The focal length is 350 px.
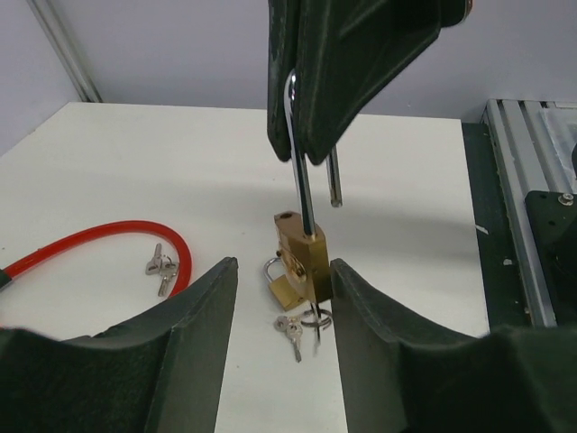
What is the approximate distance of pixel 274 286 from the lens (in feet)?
1.09

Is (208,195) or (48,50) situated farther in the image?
(48,50)

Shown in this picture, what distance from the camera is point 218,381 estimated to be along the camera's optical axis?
0.392 feet

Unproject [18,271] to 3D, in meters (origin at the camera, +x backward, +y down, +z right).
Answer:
(-0.376, 0.054, -0.296)

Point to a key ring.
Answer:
(316, 318)

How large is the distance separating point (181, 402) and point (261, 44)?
581mm

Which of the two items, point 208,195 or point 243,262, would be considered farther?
point 208,195

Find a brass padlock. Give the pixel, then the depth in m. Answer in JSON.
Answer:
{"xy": [303, 255], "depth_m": 0.120}

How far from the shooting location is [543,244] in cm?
33.8

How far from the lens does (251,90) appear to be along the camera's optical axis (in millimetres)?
620

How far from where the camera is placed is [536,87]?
1.670ft

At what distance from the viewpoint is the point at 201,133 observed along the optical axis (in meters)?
0.55

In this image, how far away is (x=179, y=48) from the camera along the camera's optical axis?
0.59m

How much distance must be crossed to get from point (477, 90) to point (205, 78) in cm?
45.3

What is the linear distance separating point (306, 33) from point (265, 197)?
0.34 meters

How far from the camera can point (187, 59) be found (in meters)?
0.60

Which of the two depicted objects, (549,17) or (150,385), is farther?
(549,17)

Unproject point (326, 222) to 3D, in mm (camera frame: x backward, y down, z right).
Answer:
(-395, 1, 40)

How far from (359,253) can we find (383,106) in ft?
1.07
